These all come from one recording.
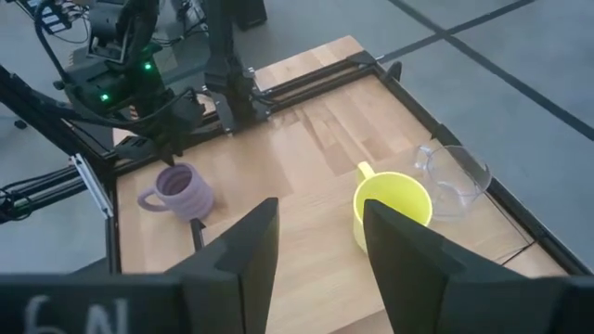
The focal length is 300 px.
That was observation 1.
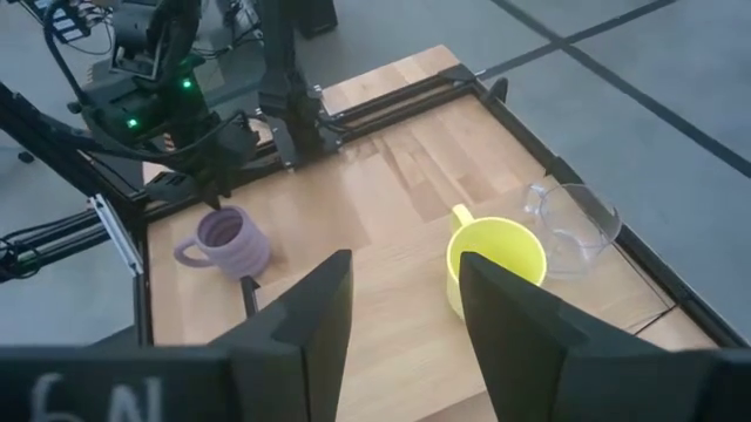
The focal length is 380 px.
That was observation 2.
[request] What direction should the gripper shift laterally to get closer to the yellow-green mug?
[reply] right
